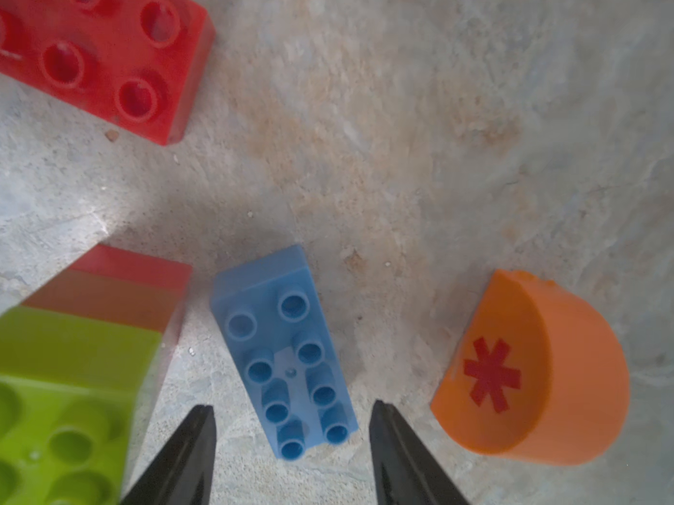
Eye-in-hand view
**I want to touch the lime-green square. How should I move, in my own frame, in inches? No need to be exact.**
2 inches left / 1 inch up / 1 inch back

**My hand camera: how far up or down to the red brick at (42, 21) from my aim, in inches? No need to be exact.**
4 inches up

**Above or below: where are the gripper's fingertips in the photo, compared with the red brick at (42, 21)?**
Below

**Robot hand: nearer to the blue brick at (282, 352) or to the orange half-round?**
The blue brick

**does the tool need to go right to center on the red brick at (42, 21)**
No

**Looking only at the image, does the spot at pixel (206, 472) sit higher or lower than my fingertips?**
Lower

